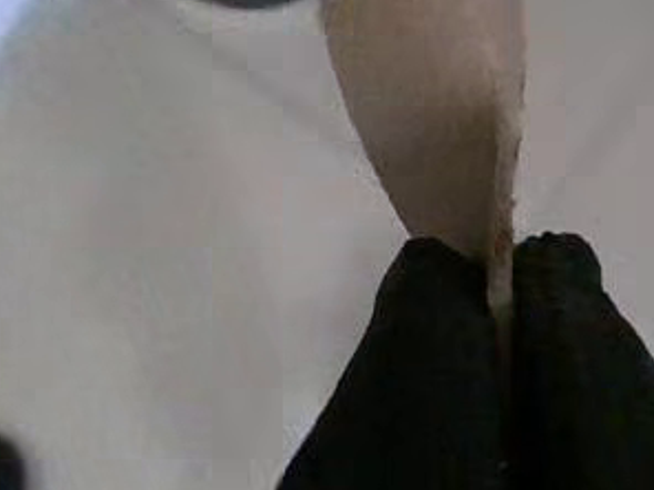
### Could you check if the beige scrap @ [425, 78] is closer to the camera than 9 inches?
Yep

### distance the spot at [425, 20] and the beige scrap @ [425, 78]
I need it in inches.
The actual distance between the spot at [425, 20] and the beige scrap @ [425, 78] is close to 0.3 inches.

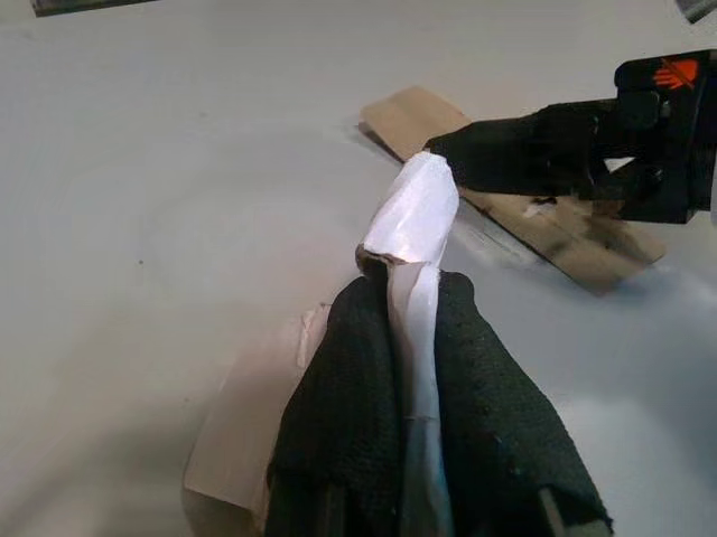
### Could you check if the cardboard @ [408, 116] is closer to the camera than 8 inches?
Nope

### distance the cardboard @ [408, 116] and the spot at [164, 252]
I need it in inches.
The actual distance between the cardboard @ [408, 116] and the spot at [164, 252] is close to 6.6 inches.

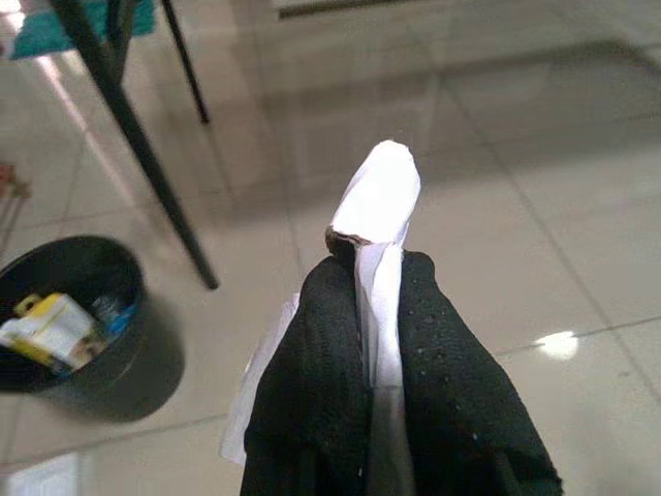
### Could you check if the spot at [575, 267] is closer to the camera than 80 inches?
Yep

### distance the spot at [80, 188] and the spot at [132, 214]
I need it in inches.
The actual distance between the spot at [80, 188] and the spot at [132, 214] is close to 7.5 inches.

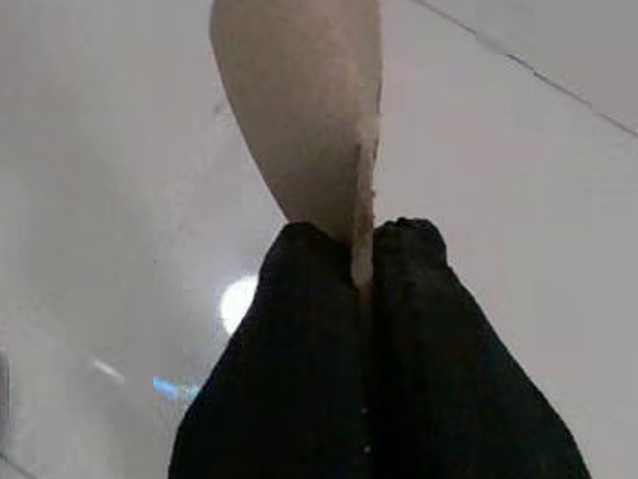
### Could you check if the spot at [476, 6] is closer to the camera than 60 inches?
Yep

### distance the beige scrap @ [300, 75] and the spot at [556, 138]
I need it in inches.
The actual distance between the beige scrap @ [300, 75] and the spot at [556, 138] is close to 25.5 inches.

